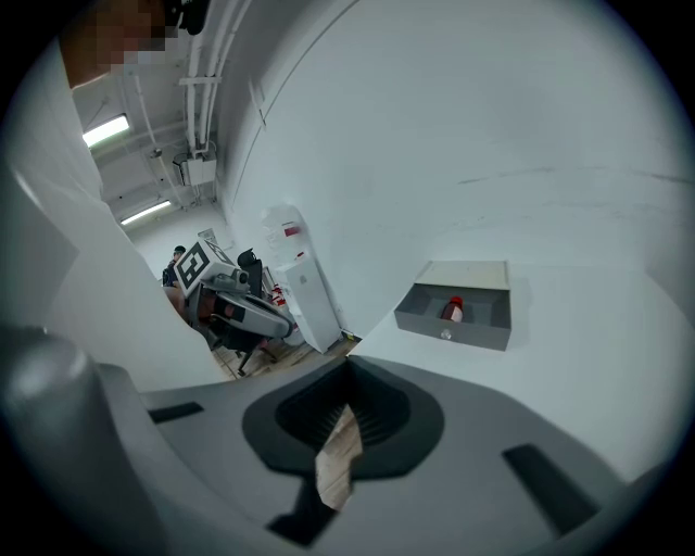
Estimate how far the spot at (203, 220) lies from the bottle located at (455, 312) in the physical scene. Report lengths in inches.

197.6 inches.

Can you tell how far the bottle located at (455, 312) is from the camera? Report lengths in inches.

10.7 inches.

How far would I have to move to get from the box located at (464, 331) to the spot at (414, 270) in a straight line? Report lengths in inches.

18.5 inches.

